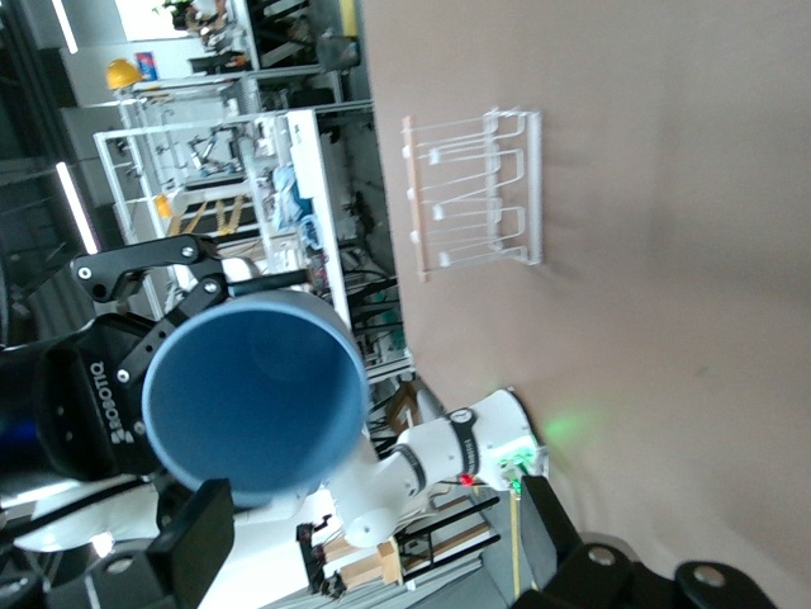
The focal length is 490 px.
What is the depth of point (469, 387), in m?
1.195
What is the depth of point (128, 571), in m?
0.102
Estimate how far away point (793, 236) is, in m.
0.415
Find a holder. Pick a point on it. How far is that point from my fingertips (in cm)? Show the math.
Where the fingertips would meet: at (376, 485), depth ≈ 16.4 cm
Holder: at (475, 209), depth ≈ 92.3 cm
Forward = object depth - fingertip depth = 92.3 - 16.4 = 75.9 cm
Right of the fingertips ≈ 13.7 cm
Down from the fingertips ≈ -24.1 cm
Straight-line distance = sqrt(forward^2 + right^2 + down^2) = sqrt(75.9^2 + 13.7^2 + (-24.1)^2) = 80.8 cm
